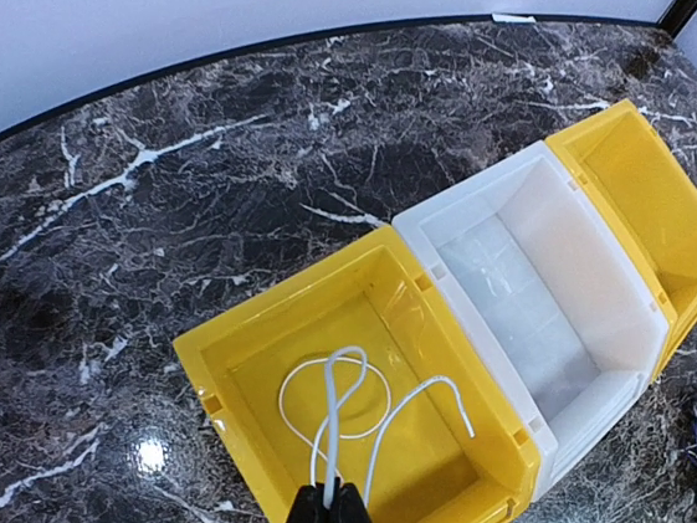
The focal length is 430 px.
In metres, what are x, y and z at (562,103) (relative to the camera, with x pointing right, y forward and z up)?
(0.214, 0.369, 0.157)

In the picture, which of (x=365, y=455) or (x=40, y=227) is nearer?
(x=365, y=455)

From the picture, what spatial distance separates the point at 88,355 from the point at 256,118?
21.8cm

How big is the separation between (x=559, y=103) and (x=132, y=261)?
0.404 metres

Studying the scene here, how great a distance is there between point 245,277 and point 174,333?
2.35 inches

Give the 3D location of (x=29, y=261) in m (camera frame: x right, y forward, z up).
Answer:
(-0.242, 0.260, 0.002)

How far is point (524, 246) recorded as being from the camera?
295mm

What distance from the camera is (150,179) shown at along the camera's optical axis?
0.964 feet

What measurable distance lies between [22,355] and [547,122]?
0.476 meters

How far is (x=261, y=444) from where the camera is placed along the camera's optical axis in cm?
20.1

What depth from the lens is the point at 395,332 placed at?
0.253m

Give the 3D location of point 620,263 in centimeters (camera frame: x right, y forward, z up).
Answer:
(16.3, 21.9, 0.0)

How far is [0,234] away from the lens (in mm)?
265

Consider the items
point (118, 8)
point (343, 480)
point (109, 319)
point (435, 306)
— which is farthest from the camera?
point (118, 8)

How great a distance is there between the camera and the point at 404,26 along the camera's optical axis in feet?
1.273

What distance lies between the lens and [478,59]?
0.376 metres

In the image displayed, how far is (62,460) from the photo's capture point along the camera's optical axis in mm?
215

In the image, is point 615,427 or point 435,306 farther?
point 615,427

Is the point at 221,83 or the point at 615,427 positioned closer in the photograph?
the point at 615,427

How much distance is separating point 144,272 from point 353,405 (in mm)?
165

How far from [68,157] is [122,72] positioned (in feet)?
0.340

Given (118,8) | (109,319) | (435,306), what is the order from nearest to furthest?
(435,306) → (109,319) → (118,8)

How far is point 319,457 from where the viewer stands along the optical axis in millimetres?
235
